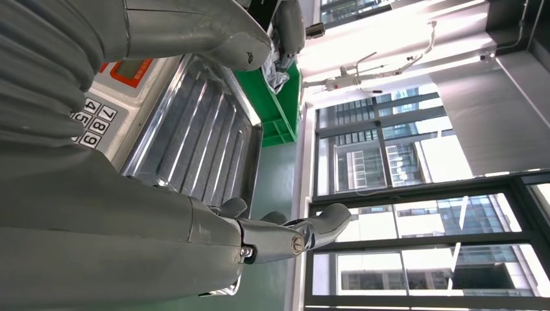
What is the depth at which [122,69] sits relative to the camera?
0.306 meters

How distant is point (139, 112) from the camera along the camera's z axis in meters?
0.301

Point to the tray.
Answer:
(195,136)
